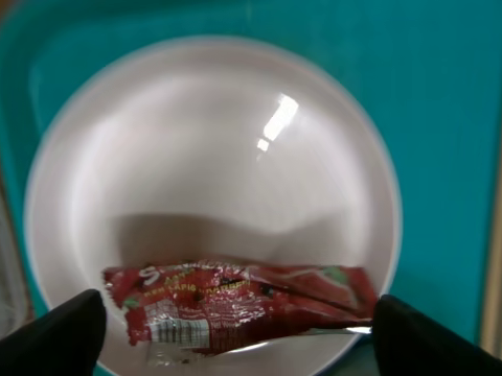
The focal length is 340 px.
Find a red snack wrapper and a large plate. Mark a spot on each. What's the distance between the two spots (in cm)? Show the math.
Red snack wrapper: pixel (208, 306), depth: about 17.4 cm
Large plate: pixel (212, 155), depth: about 18.1 cm
Offset in the image plane: about 7.8 cm
Depth offset = 18.1 - 17.4 = 0.7 cm
Straight-line distance = sqrt(offset in the image plane^2 + depth offset^2) = sqrt(7.8^2 + 0.7^2) = 7.8 cm
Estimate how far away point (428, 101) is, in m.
0.19
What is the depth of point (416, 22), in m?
0.18
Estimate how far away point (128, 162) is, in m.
0.18
